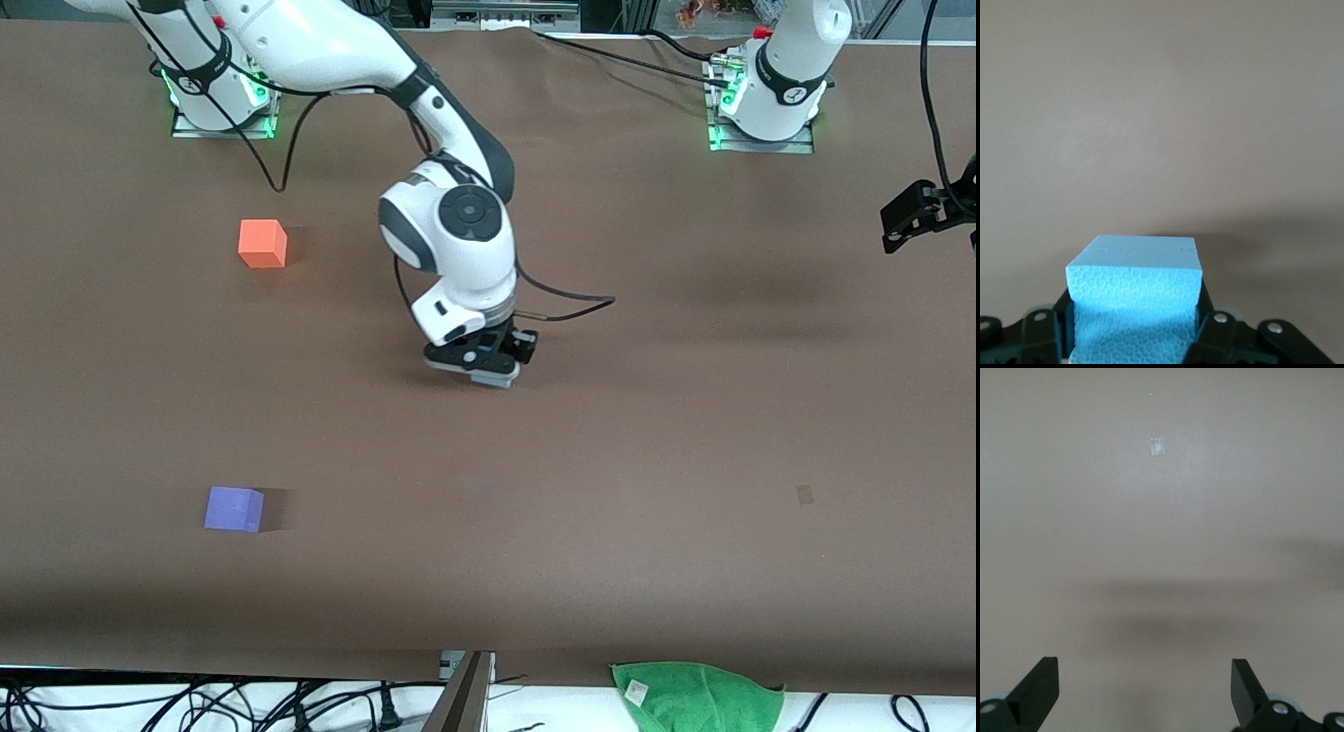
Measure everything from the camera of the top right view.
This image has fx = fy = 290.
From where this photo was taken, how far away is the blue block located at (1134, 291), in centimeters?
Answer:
About 12.5cm
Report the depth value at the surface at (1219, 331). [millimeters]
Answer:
About 106mm
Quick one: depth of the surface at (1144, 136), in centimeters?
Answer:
About 24.5cm
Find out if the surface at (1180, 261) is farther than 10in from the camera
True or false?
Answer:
False
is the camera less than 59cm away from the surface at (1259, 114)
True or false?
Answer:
True
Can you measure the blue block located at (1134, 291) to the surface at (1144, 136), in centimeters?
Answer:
About 14.7cm
